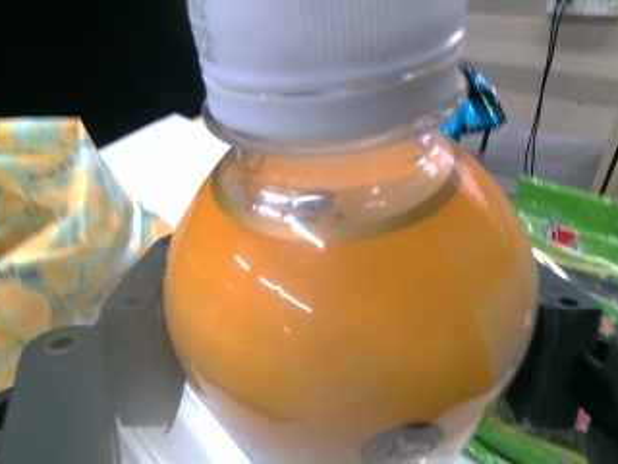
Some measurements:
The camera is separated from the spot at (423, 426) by 7 cm.
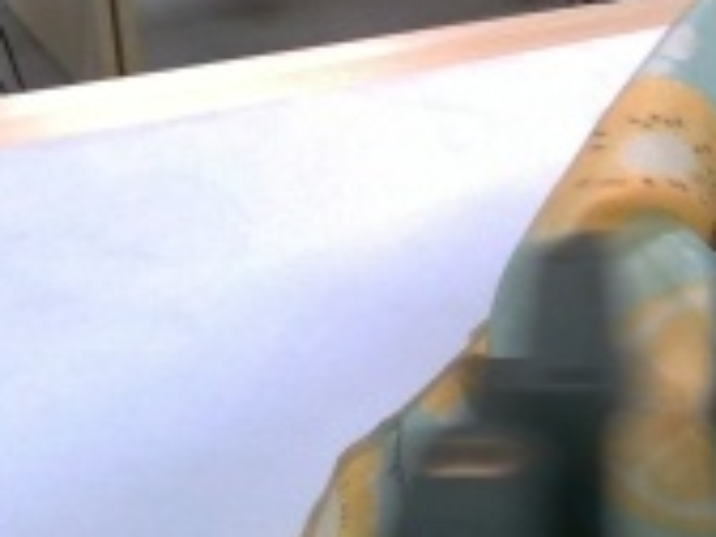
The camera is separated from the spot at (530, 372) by 8 cm.
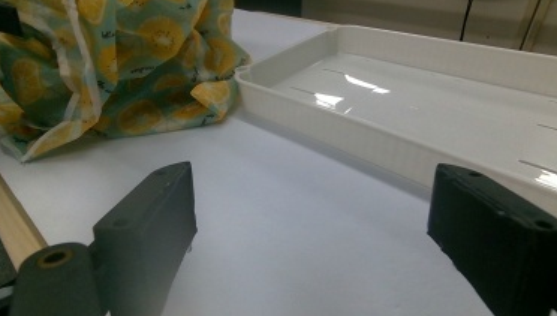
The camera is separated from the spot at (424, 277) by 18 cm.
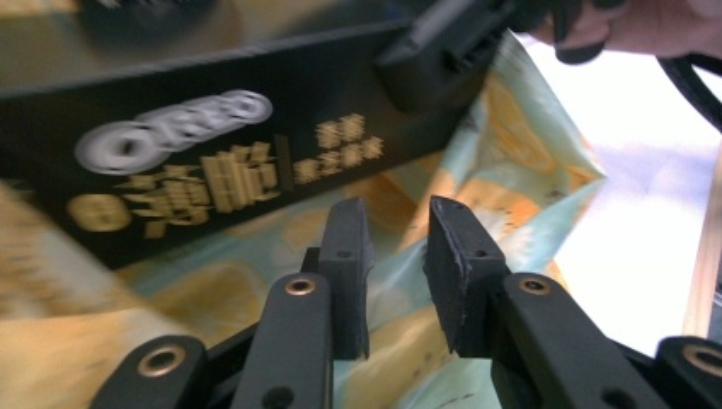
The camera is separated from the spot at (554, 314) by 6 cm.
